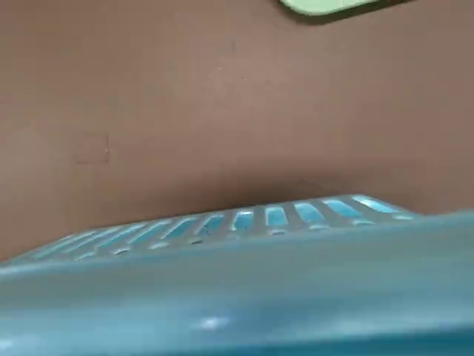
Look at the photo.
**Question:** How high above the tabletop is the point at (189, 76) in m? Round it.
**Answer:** Its height is 0.00 m.

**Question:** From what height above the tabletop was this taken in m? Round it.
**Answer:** It's 0.21 m up.

